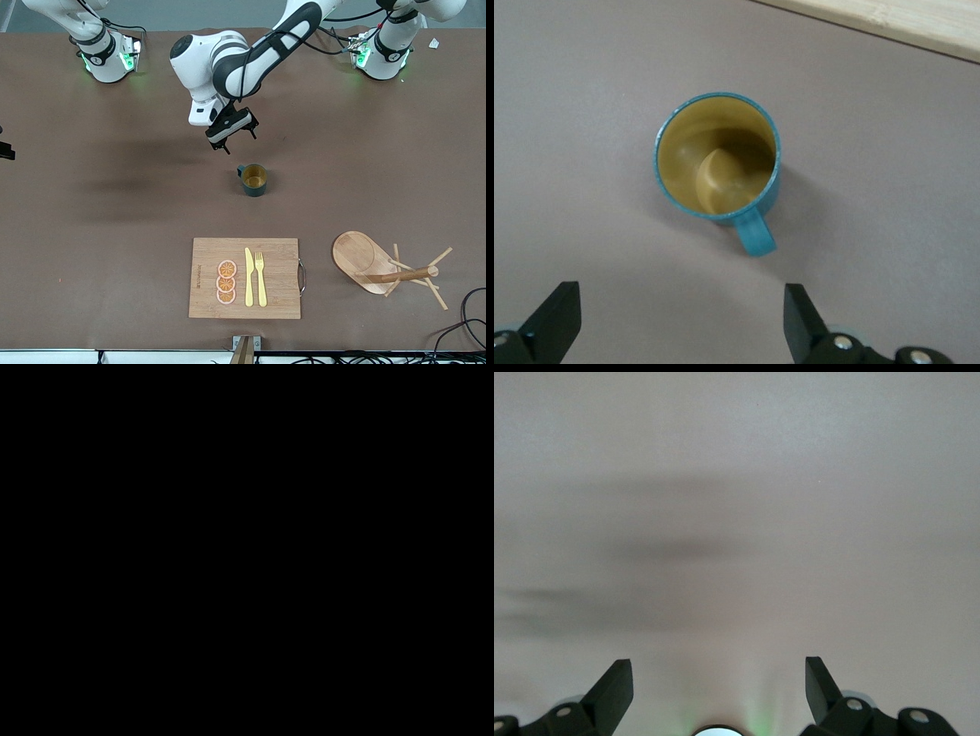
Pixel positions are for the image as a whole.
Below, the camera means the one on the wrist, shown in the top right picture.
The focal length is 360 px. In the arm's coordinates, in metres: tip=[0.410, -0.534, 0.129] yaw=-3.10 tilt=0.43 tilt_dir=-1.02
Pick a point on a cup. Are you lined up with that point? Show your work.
Cup: at (720, 170)
Spot straight below the gripper: (729, 290)
Gap right in the picture ≈ -0.004 m
Gap up in the picture ≈ 0.102 m
Picture right, in the arm's axes = (cos(yaw), sin(yaw)) = (cos(-3.10), sin(-3.10)) = (-0.999, -0.042)
Picture up, in the arm's axes = (-sin(yaw), cos(yaw)) = (0.042, -0.999)
Move = gap right × picture right + gap up × picture up = -0.004 × (-0.999, -0.042) + 0.102 × (0.042, -0.999) = (0.008, -0.102) m
Target = tip + move = (0.410, -0.534) + (0.008, -0.102) = (0.418, -0.636) m
Distance to move = √(0.008² + (-0.102)²) = 0.102 m
Lined up (within 0.02 m)? 0.102 ≥ 0.02, so no
